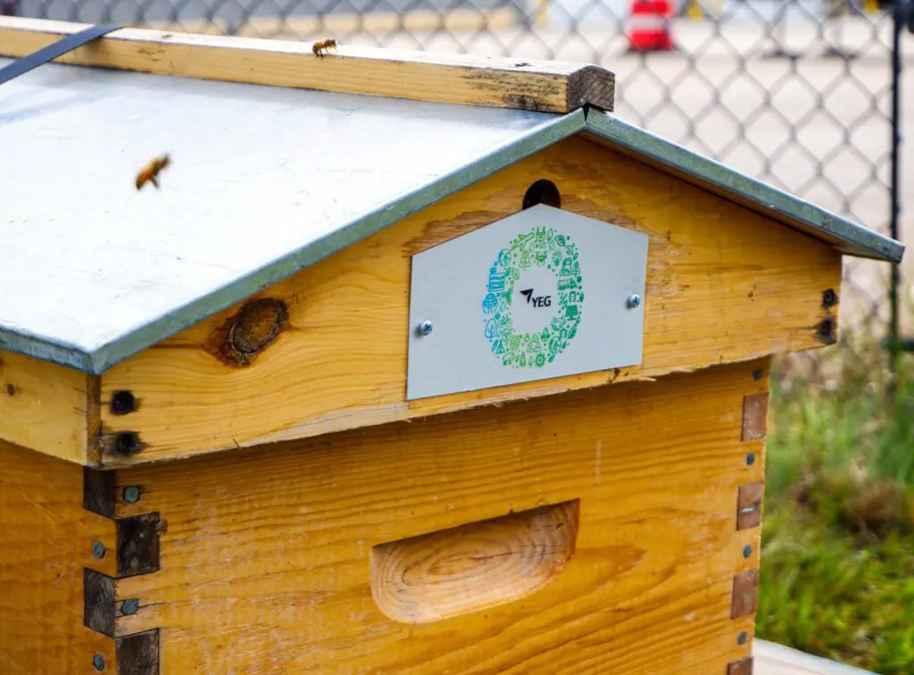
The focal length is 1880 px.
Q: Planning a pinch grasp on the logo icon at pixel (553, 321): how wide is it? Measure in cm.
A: 5.7 centimeters
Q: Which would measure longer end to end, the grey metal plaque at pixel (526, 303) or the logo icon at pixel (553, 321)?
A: The grey metal plaque
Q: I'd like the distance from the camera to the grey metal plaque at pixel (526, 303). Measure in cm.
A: 110.2 centimeters
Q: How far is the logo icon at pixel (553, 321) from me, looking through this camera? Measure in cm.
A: 111.7 centimeters
